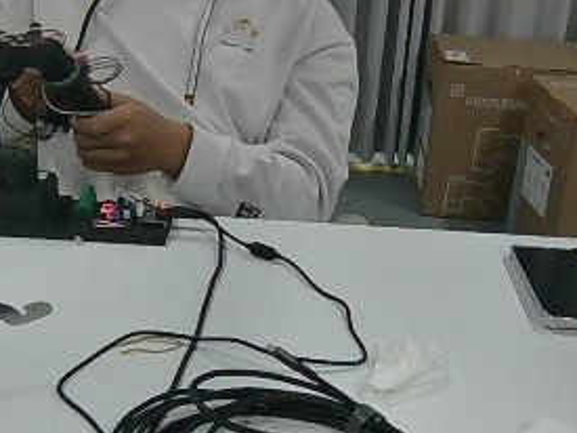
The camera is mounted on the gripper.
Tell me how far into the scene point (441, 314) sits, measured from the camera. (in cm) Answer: 90.1
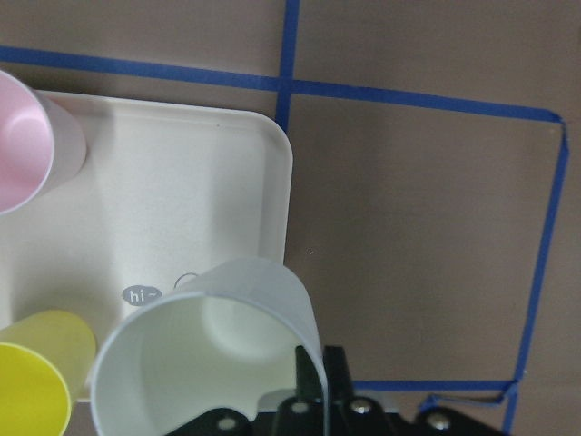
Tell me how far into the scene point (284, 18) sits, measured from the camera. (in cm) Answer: 30.2
